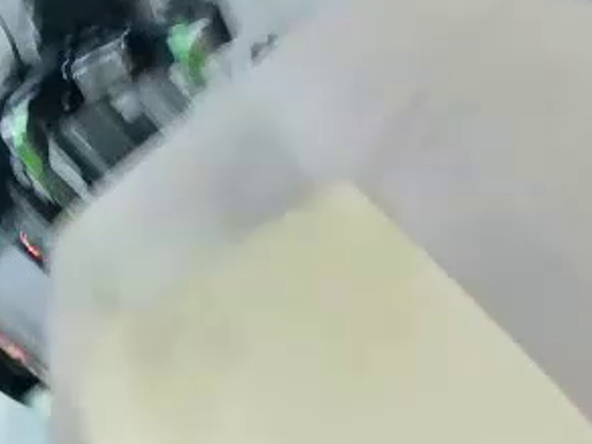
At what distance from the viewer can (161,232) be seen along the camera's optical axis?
0.725m

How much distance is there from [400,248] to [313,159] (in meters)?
0.290

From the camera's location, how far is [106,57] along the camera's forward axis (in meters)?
0.408

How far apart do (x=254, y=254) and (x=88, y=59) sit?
15.1 centimetres

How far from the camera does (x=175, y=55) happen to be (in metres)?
0.408

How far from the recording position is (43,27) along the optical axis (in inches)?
16.80

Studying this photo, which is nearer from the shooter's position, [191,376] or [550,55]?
[191,376]

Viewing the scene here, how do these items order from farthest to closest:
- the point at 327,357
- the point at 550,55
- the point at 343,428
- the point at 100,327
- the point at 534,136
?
1. the point at 100,327
2. the point at 550,55
3. the point at 534,136
4. the point at 327,357
5. the point at 343,428

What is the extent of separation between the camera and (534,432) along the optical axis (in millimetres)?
249

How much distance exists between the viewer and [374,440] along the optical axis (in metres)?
0.286

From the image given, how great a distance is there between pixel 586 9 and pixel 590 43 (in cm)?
5.2

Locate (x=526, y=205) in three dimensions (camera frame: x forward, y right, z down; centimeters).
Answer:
(45.5, 14.8, -1.2)

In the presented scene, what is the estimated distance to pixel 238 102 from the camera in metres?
0.826

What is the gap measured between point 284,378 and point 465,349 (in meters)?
0.090

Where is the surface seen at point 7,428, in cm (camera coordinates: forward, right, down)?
(76.9, -32.8, 23.6)

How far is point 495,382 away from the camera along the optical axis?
275mm

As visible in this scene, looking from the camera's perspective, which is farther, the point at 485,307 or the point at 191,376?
the point at 485,307

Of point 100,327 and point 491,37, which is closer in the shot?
point 491,37

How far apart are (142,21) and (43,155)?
10.3 cm

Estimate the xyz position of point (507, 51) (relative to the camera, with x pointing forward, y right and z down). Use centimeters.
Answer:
(58.2, 17.7, -14.1)

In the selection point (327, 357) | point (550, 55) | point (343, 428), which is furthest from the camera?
point (550, 55)

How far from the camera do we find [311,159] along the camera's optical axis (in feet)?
2.126

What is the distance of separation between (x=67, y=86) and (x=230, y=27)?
10.1 centimetres
